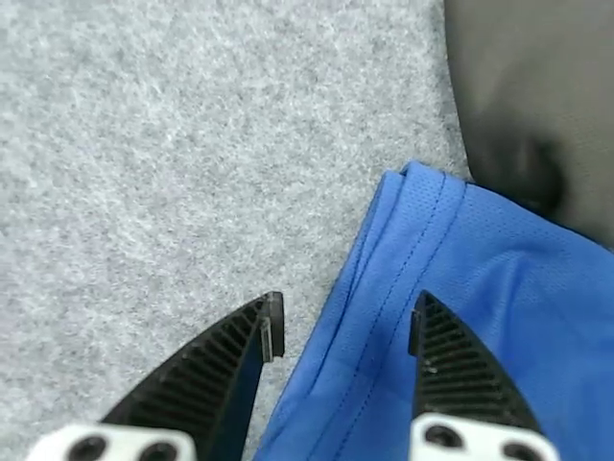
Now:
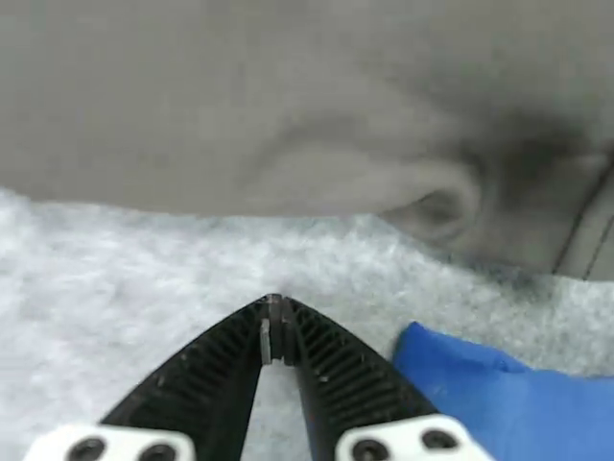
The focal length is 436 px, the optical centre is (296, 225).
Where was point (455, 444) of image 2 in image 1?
on the gripper
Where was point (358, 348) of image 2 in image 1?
on the gripper
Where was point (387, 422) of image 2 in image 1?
on the gripper
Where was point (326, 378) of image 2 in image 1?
on the gripper
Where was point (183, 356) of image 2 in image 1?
on the gripper
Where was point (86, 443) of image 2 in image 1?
on the gripper
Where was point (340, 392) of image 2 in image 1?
on the gripper
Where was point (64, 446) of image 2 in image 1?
on the gripper
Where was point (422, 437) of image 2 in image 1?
on the gripper
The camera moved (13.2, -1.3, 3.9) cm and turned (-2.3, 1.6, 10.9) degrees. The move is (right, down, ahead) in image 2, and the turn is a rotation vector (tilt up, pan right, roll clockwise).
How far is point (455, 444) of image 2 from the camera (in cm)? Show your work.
Same point in image 1: it moves with the camera, so can't triangulate
Estimated depth: about 7.3 cm
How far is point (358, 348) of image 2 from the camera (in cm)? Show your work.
Same point in image 1: it moves with the camera, so can't triangulate
Estimated depth: about 10.1 cm
